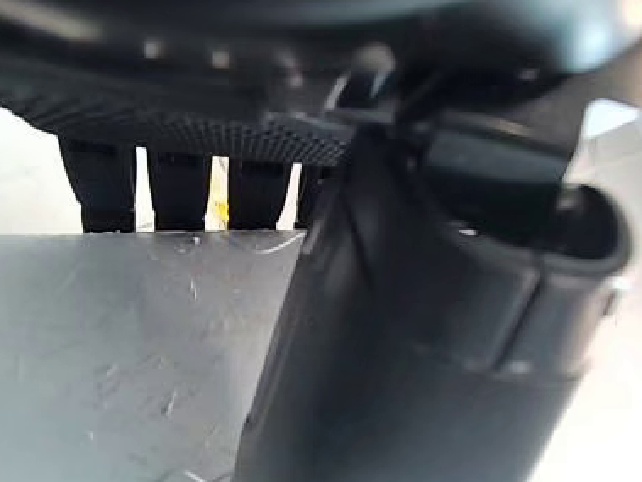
foreground pick, the surface at column 260, row 386 vs the surface at column 229, row 290:
the surface at column 260, row 386
Euclidean the surface at column 385, row 147–the surface at column 519, row 144:
1.3 centimetres
the surface at column 17, row 293 camera range:
8.5 centimetres
the surface at column 204, row 327 depth value:
8.9 centimetres
the surface at column 519, row 144 depth:
5.6 centimetres
more remote of the surface at column 97, row 403 and the surface at column 385, row 147:
the surface at column 97, row 403
